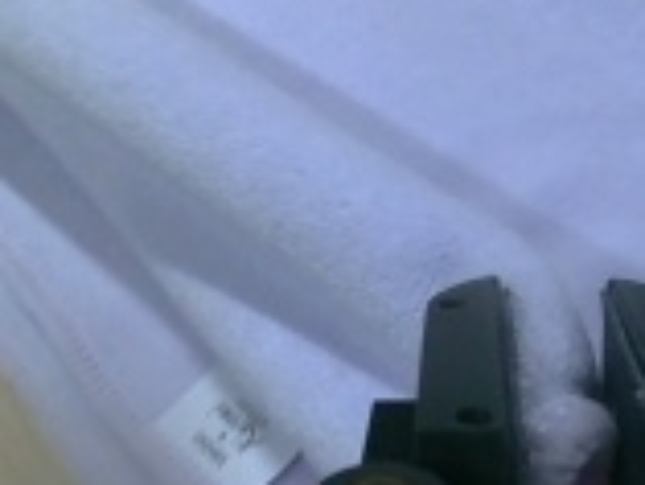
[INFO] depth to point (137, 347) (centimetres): 19.5
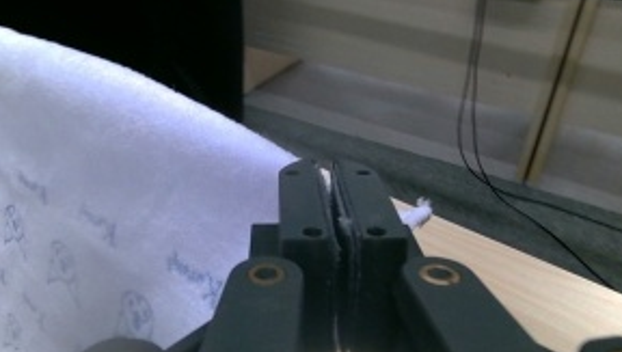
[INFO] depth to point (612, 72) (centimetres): 123.6
